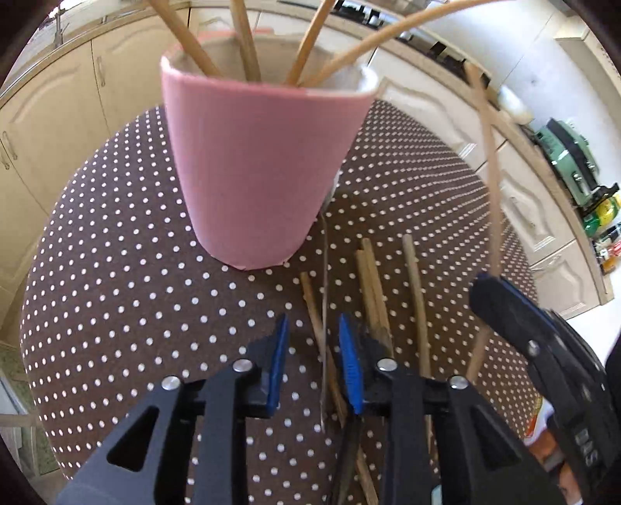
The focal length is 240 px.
Along the optical axis, pixel (426, 169) is offset behind pixel (364, 368) by 18 cm.
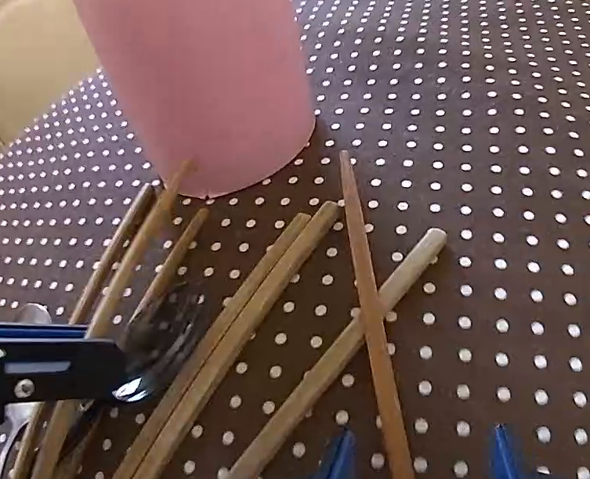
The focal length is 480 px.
Along the optical axis, pixel (328, 176) is offset behind pixel (458, 401) by 7 cm.
